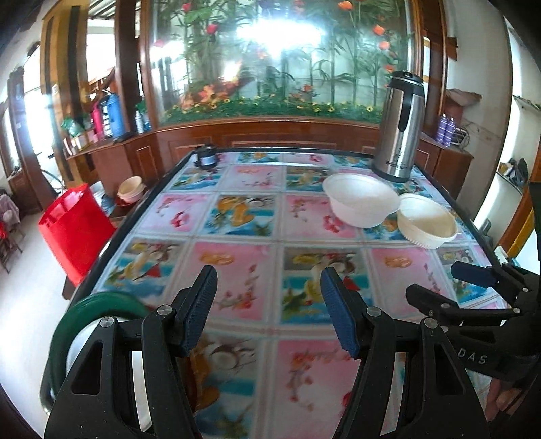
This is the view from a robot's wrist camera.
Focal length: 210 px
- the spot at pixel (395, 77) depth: 34.3 centimetres
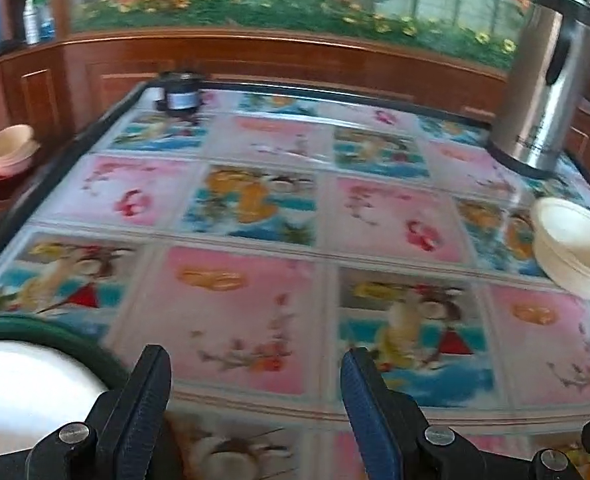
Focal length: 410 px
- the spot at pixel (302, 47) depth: 117.4 centimetres
